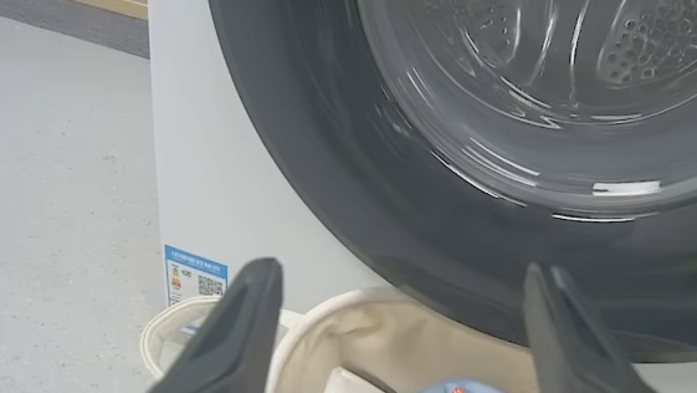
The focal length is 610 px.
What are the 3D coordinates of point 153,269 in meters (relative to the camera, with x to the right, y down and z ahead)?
(-0.245, 0.094, 0.817)

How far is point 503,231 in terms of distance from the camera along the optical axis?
0.446 meters

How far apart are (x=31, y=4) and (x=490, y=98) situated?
1.219 m

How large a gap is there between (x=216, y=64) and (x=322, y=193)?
12.7 cm

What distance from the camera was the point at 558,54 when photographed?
1.414 ft

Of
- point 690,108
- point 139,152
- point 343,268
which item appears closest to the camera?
point 690,108

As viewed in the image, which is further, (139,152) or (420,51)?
(139,152)

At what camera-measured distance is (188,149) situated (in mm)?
548

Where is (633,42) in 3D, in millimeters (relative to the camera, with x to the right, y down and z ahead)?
(195, -106, 405)

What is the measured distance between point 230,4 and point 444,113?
0.168m

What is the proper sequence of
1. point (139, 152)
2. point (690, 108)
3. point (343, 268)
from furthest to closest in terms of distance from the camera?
1. point (139, 152)
2. point (343, 268)
3. point (690, 108)

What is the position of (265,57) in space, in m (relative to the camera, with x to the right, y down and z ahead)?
(-0.055, -0.094, 0.433)

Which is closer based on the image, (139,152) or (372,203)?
(372,203)

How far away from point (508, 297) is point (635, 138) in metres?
0.150

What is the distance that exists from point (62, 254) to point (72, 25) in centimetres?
70.4

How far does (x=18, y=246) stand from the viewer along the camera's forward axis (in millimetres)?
830

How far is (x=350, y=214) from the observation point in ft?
1.573

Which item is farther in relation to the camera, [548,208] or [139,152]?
[139,152]

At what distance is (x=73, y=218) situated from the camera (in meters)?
0.886

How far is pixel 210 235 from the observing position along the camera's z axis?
0.600 m

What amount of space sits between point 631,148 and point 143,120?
90.2 cm

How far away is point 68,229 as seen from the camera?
34.14 inches

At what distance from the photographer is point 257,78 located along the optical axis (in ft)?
1.453
